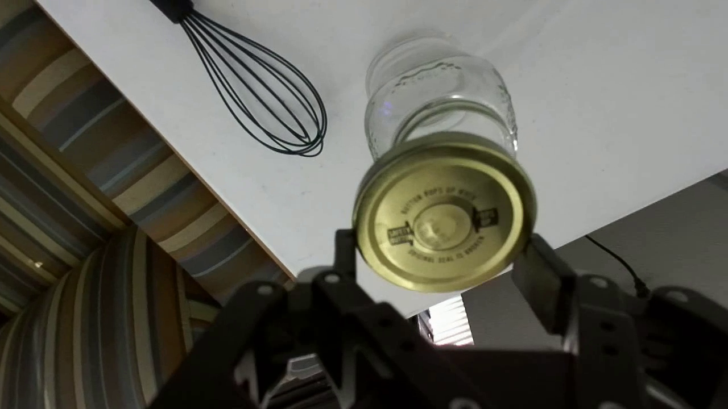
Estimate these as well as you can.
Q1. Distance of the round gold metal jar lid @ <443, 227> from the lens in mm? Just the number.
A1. 152

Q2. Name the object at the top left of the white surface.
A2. It is a whisk with a dark handle and dark wires.

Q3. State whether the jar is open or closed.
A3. The jar is closed, with its lid on.

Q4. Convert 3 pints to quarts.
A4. 1.5 quarts

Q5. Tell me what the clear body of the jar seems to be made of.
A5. Clear glass

